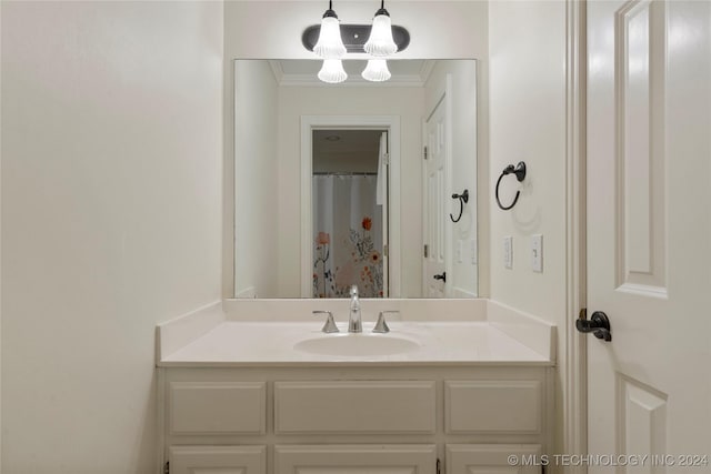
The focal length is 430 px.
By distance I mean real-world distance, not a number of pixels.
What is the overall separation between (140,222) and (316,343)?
719mm

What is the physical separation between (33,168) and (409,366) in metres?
0.97

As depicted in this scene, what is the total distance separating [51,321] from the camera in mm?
772

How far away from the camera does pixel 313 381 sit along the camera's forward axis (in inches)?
47.3

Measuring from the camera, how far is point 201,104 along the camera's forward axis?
1.54m

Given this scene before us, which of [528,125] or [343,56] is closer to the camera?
[528,125]

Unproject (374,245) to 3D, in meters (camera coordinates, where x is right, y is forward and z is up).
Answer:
(0.08, 1.84, -0.04)

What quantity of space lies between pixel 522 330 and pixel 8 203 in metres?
1.34

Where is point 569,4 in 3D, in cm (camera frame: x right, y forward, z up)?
(55, 111, 60)

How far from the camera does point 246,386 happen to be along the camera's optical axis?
3.93 ft

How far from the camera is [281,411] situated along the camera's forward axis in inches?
47.0

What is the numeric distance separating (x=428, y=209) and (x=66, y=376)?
1379 millimetres

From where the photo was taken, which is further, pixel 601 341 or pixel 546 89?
pixel 546 89

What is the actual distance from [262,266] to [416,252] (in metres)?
0.65

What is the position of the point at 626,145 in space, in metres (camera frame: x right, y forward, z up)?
(0.58, 0.92, 0.20)

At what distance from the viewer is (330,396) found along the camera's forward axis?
1192mm

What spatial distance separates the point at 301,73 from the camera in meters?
1.81

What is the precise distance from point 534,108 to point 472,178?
1.64 ft

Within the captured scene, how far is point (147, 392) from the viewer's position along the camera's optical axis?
1.14 metres

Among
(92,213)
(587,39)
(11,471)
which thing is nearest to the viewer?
(11,471)

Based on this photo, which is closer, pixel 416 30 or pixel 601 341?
pixel 601 341

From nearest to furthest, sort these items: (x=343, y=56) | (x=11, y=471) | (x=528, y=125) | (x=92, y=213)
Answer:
(x=11, y=471)
(x=92, y=213)
(x=528, y=125)
(x=343, y=56)

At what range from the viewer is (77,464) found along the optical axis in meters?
0.85
